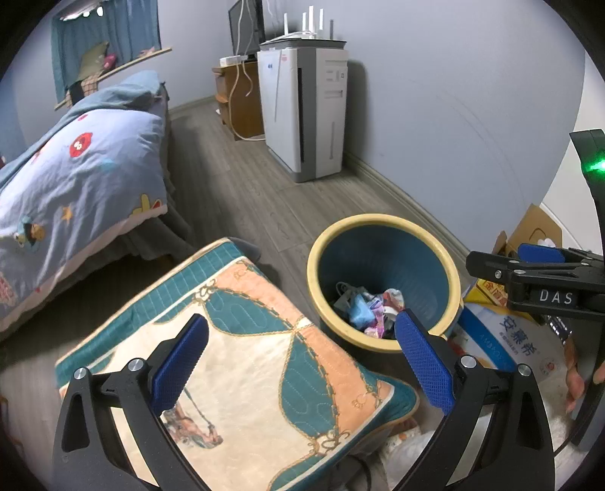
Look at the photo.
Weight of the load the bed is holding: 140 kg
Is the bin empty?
No, there are things in it.
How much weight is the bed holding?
The bed is holding 140 kg.
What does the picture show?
A bedroom seen from a gripper's camera, with a bed on the left, a patterned cloth-covered surface in front, an open bin and a tall white and grey appliance by the wall.
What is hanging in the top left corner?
A blue curtain
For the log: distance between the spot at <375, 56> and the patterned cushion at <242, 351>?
Approximately 0.929 meters.
